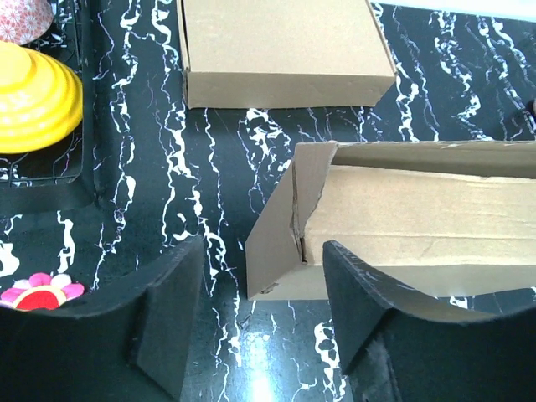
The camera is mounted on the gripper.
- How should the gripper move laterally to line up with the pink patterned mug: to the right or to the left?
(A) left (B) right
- A
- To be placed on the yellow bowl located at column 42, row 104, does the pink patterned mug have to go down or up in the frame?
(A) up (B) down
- B
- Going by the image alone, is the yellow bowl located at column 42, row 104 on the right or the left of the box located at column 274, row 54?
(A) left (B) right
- A
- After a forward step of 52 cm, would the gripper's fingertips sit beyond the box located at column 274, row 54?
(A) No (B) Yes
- B
